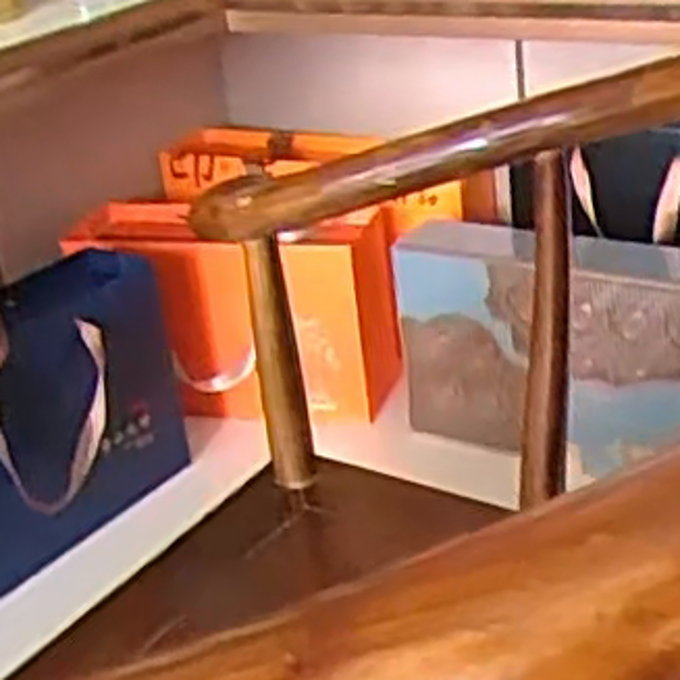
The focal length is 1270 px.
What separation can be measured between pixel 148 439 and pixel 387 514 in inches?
19.90

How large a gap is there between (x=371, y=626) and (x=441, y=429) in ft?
4.068

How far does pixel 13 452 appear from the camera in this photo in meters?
1.203

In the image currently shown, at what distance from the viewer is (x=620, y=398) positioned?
126.8cm

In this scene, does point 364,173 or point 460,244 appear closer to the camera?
point 364,173

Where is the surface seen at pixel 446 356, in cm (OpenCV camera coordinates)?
(11.9, 1.8, 142.2)

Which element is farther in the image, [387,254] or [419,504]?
[387,254]

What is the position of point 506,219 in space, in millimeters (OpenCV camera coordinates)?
(178, -129, 1352)

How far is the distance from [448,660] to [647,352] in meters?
1.071

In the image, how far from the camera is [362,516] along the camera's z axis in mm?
881

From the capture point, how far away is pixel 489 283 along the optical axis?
50.80 inches

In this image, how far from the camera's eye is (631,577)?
195mm

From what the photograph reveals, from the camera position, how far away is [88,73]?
1188 millimetres

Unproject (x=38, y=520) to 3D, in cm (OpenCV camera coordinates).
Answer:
(-28.8, 17.3, 123.0)

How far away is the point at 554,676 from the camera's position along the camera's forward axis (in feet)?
0.634

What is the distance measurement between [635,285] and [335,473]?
43.7 centimetres

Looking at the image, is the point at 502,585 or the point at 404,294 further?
the point at 404,294

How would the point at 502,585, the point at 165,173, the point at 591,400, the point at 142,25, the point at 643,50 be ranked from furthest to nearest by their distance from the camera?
the point at 165,173
the point at 591,400
the point at 142,25
the point at 643,50
the point at 502,585

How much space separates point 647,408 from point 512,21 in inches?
16.61

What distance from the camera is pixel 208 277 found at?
1.412m

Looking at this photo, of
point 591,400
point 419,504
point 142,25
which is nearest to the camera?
point 419,504

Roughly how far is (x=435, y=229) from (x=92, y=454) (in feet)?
1.374

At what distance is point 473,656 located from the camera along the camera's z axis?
19.4 cm
